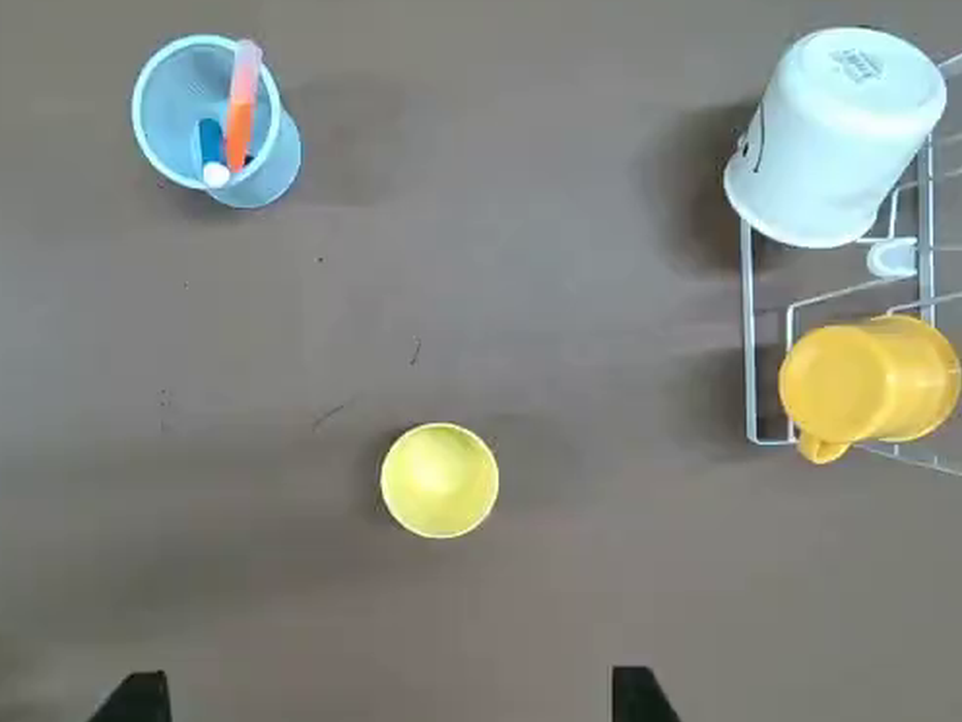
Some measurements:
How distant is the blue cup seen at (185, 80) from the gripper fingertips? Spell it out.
seventeen inches
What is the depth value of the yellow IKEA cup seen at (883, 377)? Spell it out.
sixteen inches
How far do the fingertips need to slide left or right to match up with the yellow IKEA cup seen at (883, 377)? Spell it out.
right ten inches
